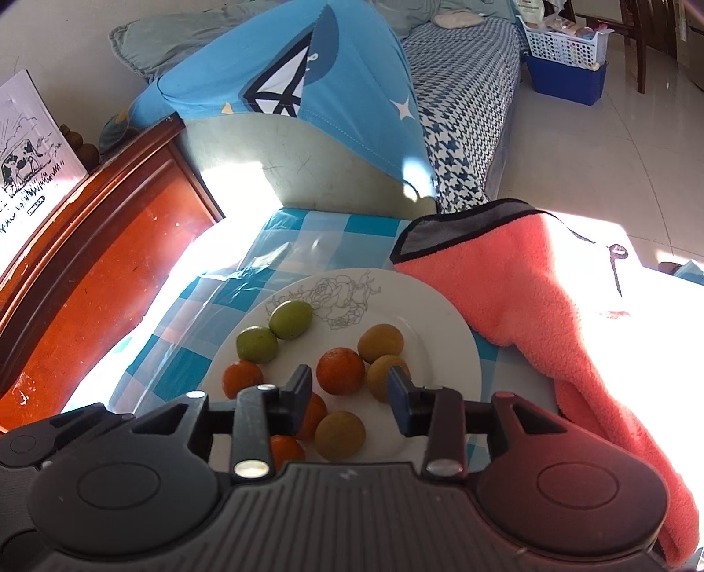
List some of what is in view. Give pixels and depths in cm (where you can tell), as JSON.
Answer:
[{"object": "white plate", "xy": [418, 317], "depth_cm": 22.8}, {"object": "orange", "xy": [340, 371], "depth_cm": 19.9}, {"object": "coral towel", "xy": [528, 286], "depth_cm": 19.4}, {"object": "brown fruit", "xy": [387, 376]}]

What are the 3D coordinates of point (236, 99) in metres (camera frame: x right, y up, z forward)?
(-0.116, 0.206, 0.284)

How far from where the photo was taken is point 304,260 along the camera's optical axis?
1.090ft

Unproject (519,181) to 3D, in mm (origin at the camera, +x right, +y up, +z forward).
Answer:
(514, 340, 837)

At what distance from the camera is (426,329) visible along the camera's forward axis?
8.62 inches

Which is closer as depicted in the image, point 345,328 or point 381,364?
point 381,364

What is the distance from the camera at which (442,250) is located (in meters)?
0.26

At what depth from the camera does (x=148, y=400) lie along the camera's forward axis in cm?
26.7

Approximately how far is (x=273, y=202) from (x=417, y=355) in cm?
28.9

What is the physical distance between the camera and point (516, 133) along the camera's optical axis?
1.01 m

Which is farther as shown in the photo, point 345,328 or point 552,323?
point 345,328

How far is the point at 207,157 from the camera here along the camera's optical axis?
1.267ft

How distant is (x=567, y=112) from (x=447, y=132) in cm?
125.7

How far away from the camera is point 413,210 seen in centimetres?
32.4

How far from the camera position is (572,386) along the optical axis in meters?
0.15

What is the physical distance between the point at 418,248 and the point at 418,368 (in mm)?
115

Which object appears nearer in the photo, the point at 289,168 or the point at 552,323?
the point at 552,323

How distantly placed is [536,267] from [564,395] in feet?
0.30
